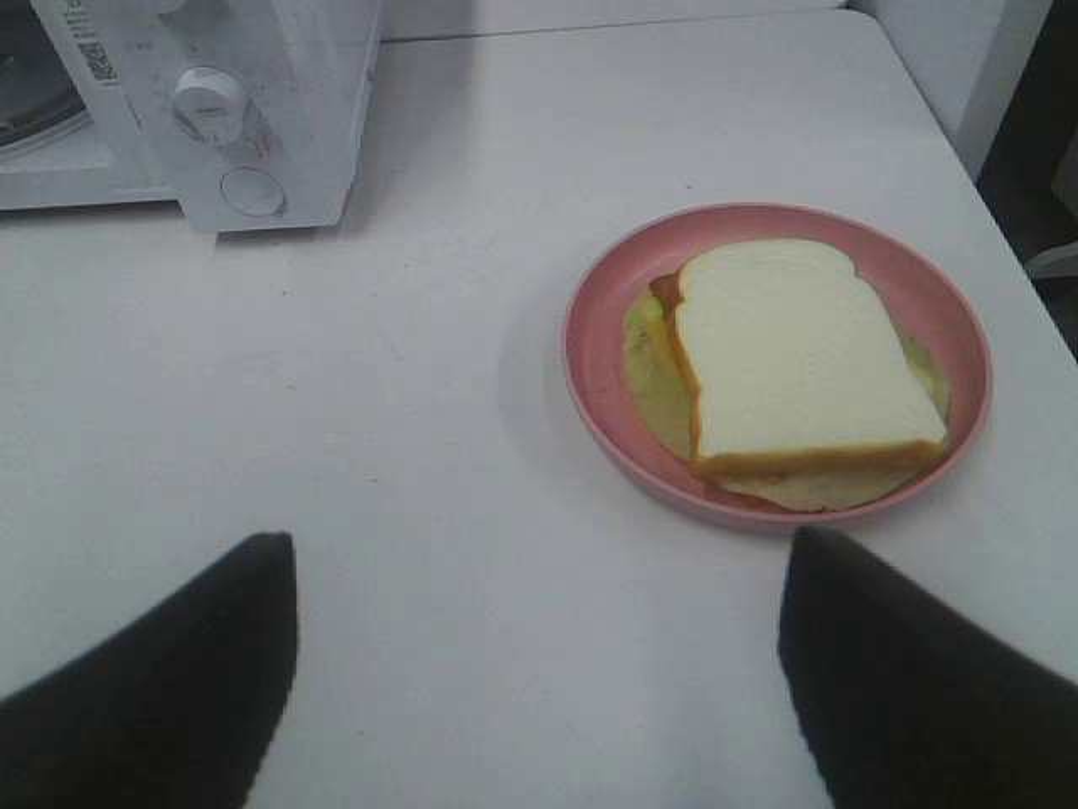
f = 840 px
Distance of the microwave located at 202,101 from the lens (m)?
0.436
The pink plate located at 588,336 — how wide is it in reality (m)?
0.202
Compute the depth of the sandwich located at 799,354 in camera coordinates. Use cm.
39.3
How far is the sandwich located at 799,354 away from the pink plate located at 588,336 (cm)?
11.2
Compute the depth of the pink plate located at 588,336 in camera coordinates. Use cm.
45.3
